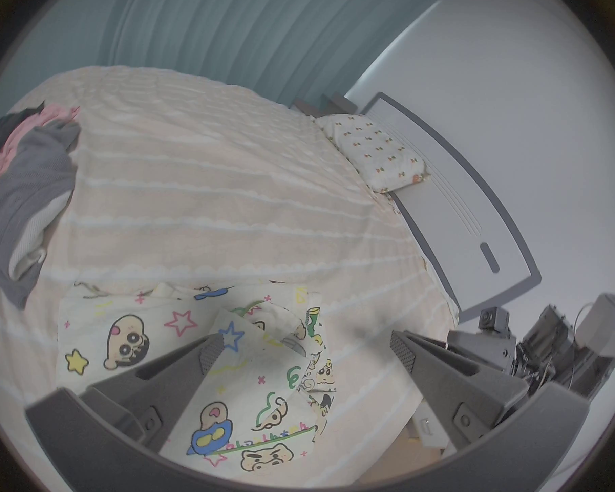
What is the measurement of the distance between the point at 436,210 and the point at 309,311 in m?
0.919

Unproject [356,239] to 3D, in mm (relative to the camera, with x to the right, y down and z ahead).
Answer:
(127, -16, 446)

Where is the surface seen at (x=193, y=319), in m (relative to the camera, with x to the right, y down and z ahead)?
(-0.103, 0.066, 0.134)

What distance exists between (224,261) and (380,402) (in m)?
0.349

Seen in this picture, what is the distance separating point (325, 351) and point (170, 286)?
8.24 inches

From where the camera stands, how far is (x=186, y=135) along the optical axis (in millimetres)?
301

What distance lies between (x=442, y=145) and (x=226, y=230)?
1102mm

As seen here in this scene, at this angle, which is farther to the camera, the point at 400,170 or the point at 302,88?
the point at 302,88

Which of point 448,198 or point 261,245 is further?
point 448,198

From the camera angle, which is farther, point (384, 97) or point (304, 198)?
point (384, 97)

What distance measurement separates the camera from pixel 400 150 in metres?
0.838

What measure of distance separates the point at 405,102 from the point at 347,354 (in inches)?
55.64

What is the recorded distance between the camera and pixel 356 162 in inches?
31.95

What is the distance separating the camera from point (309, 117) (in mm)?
1013

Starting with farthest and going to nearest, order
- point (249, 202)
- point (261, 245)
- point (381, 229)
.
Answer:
point (381, 229) > point (249, 202) > point (261, 245)

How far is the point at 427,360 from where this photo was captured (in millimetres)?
56

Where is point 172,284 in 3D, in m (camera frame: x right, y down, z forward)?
(-0.152, 0.043, 0.165)

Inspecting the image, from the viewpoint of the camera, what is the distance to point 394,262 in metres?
0.512

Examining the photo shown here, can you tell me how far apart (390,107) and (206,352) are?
1479 mm

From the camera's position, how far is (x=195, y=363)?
0.191ft

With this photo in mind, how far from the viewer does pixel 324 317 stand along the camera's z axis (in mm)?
267

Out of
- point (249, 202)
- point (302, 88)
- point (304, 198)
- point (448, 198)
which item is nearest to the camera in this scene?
point (249, 202)

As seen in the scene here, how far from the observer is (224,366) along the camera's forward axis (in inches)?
4.51
